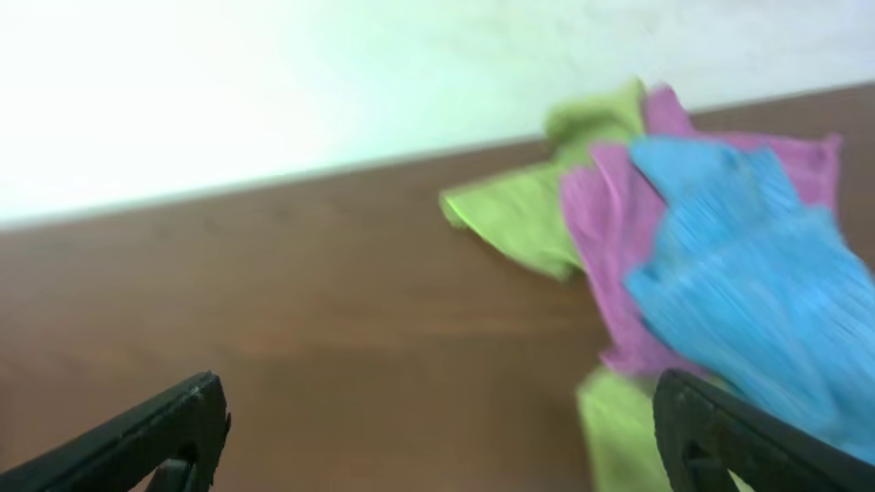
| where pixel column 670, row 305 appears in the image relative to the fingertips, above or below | above |
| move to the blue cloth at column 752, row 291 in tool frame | 6.6 inches right, 1.9 inches down, 5.2 inches forward |
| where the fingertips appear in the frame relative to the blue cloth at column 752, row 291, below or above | below |
